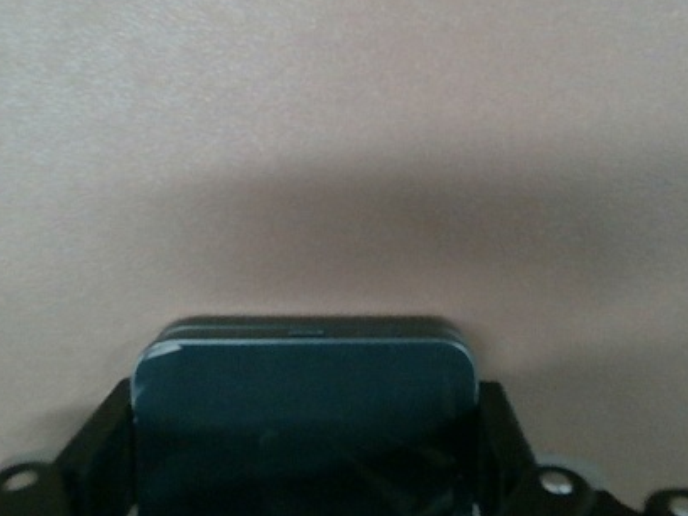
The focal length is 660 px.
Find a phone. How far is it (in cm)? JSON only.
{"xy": [307, 444], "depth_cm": 13.6}
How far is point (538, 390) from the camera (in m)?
0.155
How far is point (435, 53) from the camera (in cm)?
14.9
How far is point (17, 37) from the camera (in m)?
0.145
